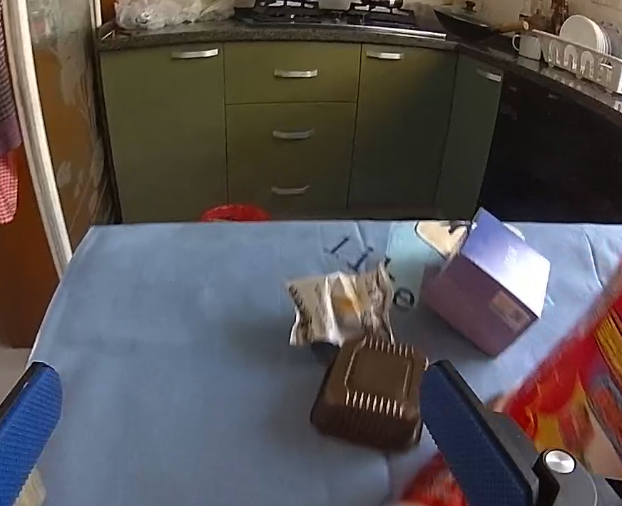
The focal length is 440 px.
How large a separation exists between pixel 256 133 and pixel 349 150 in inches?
13.92

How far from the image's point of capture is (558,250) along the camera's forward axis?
1.355 feet

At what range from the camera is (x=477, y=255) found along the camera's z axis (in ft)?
0.971

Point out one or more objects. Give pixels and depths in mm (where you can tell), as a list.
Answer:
- purple box (486, 288): 292 mm
- dark brown ribbed plastic tray (369, 402): 238 mm
- red bin (235, 213)
- crumpled silver wrapper (338, 309): 300 mm
- blue tablecloth (167, 348): 286 mm

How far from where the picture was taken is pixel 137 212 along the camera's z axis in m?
1.517

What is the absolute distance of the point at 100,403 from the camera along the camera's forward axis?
0.798ft

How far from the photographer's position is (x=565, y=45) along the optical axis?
1209mm

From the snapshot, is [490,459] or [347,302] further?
[347,302]

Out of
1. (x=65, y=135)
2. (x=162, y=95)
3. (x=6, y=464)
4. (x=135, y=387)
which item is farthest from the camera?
(x=162, y=95)

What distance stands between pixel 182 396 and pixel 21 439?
18.9 centimetres

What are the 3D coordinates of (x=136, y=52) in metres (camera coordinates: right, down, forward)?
(-0.529, -0.639, 1.199)

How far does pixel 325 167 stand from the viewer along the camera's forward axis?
1.608 m

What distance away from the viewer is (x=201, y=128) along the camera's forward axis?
1.405 m

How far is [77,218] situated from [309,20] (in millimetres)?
1056

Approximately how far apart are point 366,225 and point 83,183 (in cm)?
97.4

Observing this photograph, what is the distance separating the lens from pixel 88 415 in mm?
235

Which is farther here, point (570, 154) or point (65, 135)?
point (570, 154)

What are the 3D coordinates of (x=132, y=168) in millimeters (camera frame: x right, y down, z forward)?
(-616, -297, 1418)
